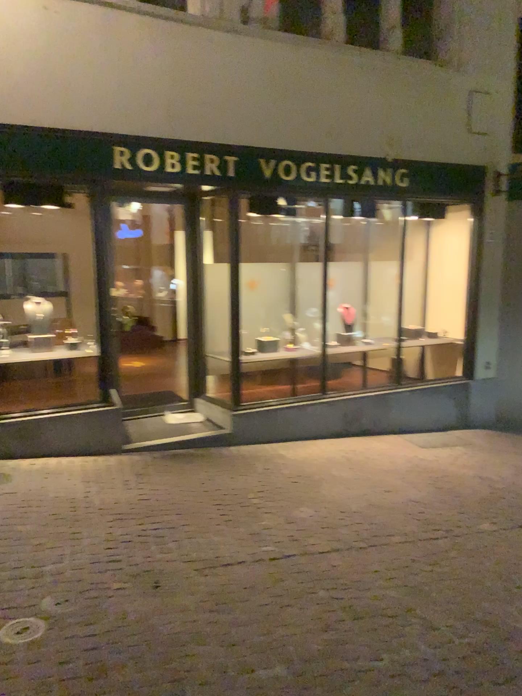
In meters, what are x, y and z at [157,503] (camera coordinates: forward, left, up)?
(4.30, 0.76, -1.21)

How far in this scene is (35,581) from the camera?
10.1ft

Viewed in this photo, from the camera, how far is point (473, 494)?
4930 mm

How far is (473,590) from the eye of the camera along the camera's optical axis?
336 cm

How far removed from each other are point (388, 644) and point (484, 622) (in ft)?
2.02

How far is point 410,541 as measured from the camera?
3967mm

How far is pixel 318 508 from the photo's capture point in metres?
4.45

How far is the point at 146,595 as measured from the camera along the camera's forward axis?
9.98 feet

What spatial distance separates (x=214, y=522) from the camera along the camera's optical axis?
160 inches

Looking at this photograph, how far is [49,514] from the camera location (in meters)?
3.93

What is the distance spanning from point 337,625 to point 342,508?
162 centimetres

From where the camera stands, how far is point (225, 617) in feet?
9.48

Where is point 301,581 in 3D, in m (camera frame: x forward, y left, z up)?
(3.31, -0.24, -1.38)

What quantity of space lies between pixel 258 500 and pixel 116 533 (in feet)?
3.94

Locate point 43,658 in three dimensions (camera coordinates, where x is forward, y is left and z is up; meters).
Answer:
(2.47, 0.92, -1.36)
